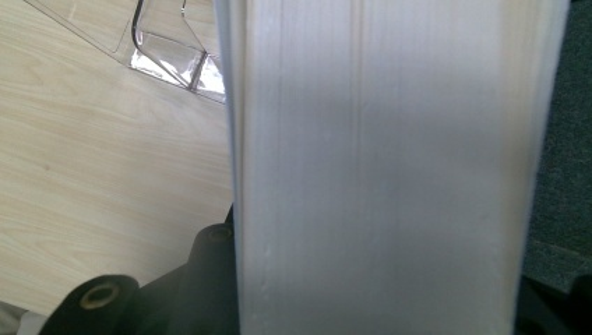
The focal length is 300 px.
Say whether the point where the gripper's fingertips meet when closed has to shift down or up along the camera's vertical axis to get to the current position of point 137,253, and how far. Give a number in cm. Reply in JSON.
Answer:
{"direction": "down", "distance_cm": 8.6}

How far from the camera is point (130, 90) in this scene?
0.328 metres

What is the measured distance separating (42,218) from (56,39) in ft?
0.646

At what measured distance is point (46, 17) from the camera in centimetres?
33.2

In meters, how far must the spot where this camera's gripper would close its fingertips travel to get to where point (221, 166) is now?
0.230

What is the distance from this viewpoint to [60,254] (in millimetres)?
326

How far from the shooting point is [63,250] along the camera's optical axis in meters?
0.327

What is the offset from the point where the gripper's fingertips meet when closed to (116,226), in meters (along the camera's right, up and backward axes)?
(-0.202, -0.058, -0.213)

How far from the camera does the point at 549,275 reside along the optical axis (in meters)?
0.939

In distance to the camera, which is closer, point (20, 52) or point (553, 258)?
point (20, 52)

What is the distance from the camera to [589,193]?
3.085 ft

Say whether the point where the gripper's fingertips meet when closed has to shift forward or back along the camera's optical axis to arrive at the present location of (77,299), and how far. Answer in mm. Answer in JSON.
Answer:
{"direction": "back", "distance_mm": 54}

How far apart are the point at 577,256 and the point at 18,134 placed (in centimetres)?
136.0

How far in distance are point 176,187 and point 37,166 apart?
15.8cm

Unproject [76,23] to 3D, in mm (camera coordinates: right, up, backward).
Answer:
(-242, 159, -332)

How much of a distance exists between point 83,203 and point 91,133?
0.251 ft

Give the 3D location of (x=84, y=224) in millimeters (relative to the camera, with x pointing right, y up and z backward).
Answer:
(-229, -62, -327)

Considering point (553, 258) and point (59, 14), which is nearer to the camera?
point (59, 14)

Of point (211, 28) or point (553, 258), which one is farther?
point (553, 258)

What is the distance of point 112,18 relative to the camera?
33.0cm

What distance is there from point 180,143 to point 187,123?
0.88 inches

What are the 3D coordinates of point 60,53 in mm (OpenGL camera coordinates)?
(-258, 125, -331)

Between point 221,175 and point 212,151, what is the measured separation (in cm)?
2.7

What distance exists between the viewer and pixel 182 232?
32.3 cm

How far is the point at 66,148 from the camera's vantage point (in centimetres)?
32.9
